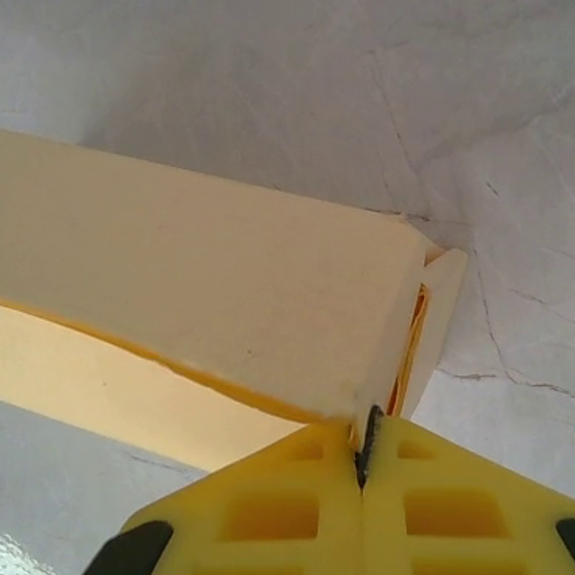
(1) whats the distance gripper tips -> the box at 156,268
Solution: Roughly 4.8 cm.
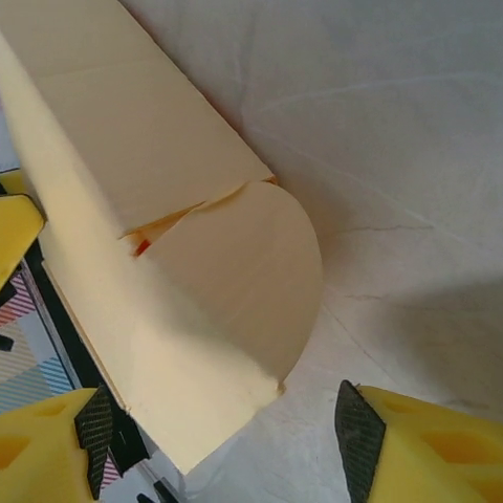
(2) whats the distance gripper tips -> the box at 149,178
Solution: Roughly 5.5 cm.
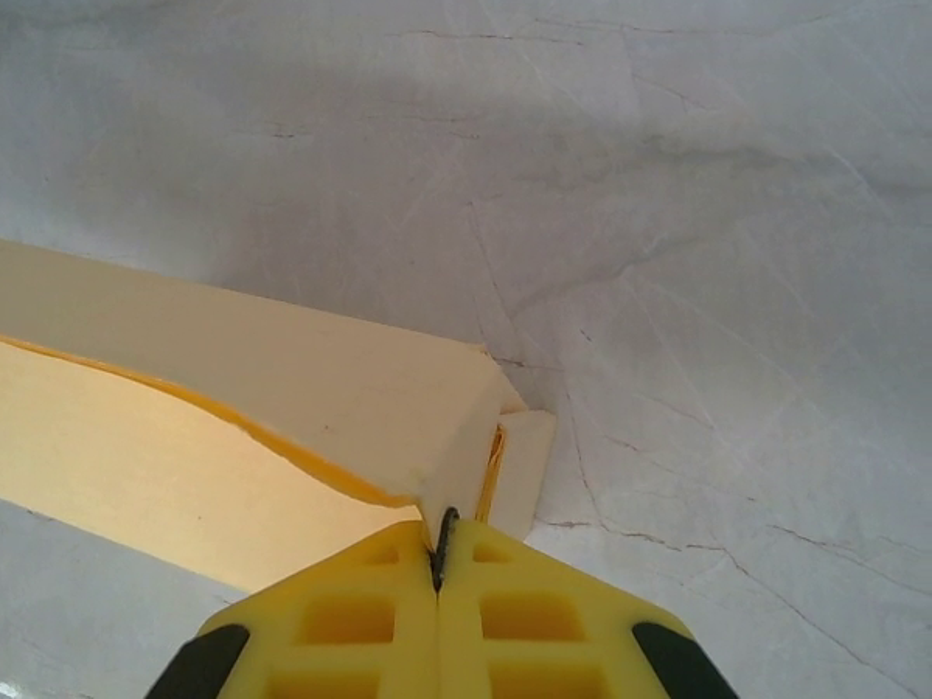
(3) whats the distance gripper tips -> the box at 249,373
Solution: Roughly 4.6 cm.
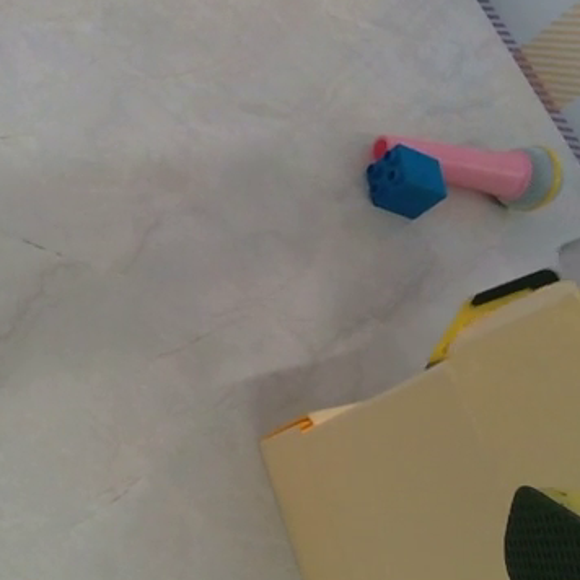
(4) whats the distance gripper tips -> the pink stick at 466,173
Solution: Roughly 43.9 cm.
